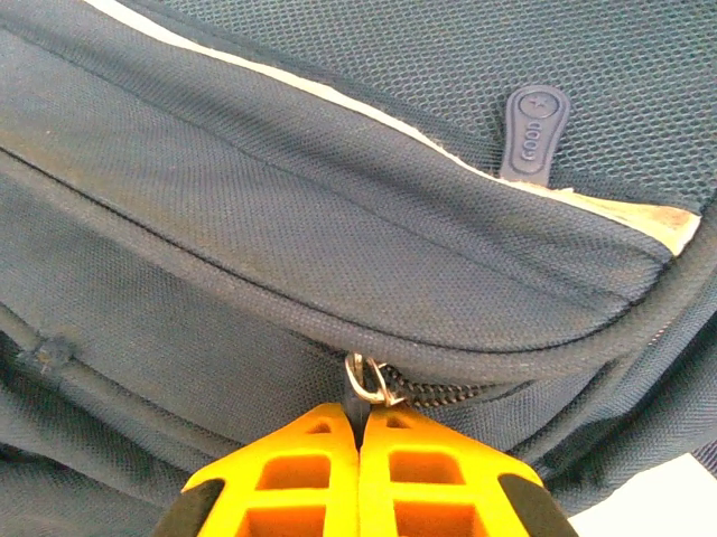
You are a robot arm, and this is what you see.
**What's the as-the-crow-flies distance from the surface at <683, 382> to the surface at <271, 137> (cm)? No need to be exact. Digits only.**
10

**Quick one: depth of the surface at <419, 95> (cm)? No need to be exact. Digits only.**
9

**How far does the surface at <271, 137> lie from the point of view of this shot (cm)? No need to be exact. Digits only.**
8

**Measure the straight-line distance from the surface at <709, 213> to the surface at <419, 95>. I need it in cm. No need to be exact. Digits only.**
6

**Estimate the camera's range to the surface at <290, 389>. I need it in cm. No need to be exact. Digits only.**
10

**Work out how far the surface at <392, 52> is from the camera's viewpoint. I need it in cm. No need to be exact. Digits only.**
9

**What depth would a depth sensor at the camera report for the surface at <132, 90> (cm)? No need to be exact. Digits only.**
9

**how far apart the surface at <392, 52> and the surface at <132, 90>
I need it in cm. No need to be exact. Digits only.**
5

